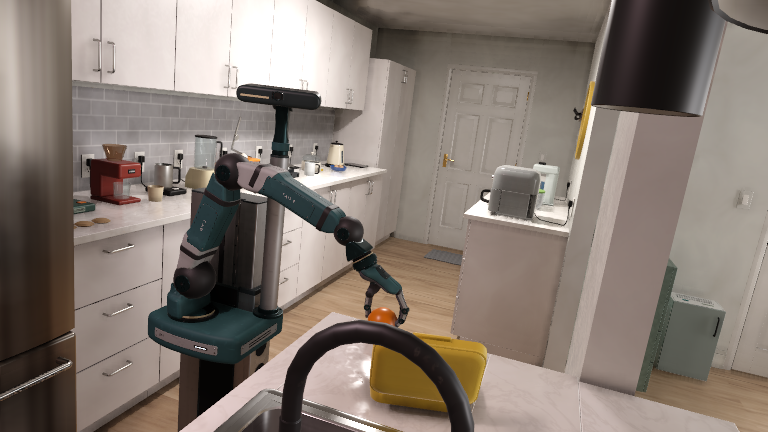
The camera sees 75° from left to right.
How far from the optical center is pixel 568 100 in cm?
511.2

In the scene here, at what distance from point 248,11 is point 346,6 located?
6.388 ft

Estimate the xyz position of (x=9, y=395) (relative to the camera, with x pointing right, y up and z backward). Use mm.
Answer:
(-1053, -505, -1398)

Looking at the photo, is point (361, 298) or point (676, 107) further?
point (361, 298)

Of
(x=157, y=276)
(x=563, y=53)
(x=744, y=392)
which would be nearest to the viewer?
(x=157, y=276)

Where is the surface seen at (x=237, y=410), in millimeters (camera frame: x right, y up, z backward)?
(-270, -358, -916)

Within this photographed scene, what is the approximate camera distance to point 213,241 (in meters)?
1.37

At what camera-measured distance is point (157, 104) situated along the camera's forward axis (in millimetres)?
2809

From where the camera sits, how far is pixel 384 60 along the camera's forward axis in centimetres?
474.2

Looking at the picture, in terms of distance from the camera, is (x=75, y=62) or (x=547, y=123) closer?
(x=75, y=62)

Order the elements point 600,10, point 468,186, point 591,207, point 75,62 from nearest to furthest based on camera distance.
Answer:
1. point 75,62
2. point 591,207
3. point 600,10
4. point 468,186

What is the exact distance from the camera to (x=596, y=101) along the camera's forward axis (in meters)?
0.57

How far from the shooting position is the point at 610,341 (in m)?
1.14

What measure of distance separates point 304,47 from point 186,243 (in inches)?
101.85

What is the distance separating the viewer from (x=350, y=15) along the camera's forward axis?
194.01 inches

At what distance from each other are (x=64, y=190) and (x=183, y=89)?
1.18m

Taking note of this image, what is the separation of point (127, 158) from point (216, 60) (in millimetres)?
717

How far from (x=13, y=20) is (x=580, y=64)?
4866 mm

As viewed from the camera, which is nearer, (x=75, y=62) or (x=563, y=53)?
(x=75, y=62)

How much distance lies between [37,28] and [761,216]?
3.96 meters

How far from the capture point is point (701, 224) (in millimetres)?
3396

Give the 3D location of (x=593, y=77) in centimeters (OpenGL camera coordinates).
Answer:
(161.2, 106.6, -382.8)

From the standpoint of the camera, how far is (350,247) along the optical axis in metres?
1.22
